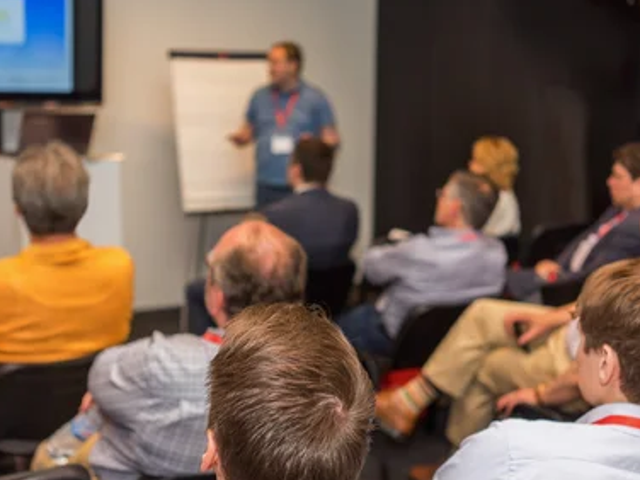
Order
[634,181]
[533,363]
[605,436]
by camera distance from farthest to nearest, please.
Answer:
[634,181] > [533,363] > [605,436]

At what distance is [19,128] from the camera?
5.75m

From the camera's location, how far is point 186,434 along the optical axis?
7.09 feet

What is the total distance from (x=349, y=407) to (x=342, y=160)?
652 cm

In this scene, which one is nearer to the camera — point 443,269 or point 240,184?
point 443,269

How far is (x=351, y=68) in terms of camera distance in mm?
7565

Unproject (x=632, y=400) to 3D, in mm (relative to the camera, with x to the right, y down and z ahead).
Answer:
(528, 272, 1660)

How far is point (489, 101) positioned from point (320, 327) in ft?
18.9

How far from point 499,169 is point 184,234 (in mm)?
2301

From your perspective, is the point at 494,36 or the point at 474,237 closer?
the point at 474,237

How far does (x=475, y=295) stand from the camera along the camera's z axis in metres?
4.05

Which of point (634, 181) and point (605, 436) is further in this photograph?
point (634, 181)

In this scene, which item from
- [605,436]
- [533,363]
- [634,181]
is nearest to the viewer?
[605,436]

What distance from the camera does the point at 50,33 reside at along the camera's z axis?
5.83 meters

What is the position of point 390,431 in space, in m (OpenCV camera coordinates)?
(0.29, 0.79, 4.07)

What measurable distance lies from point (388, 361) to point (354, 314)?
1.44ft

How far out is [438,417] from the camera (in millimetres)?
4557

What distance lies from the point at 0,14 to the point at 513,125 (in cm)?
329

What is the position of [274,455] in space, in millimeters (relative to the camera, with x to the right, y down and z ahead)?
(-50, 240, 1097)

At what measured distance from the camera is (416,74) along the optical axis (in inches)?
287

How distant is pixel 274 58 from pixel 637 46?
2218 mm

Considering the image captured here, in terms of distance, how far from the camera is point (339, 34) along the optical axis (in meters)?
7.46

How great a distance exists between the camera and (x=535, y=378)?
3459 mm
